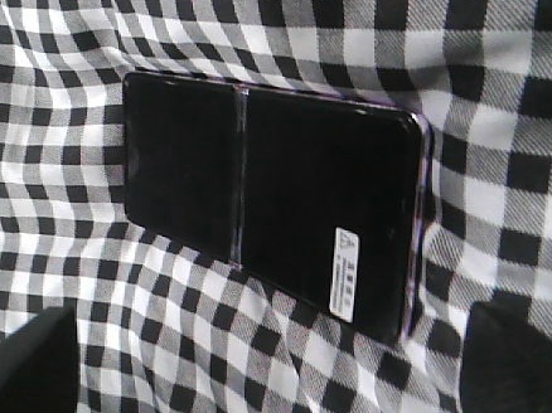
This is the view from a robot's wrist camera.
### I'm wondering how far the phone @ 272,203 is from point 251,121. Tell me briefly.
32 mm or so.

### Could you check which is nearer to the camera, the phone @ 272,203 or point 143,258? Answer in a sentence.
It's the phone @ 272,203.

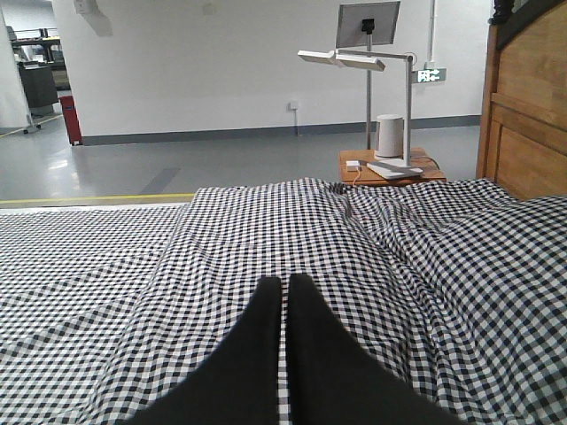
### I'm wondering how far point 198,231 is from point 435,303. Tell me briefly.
617 mm or so.

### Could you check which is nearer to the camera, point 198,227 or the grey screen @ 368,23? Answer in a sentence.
It's point 198,227.

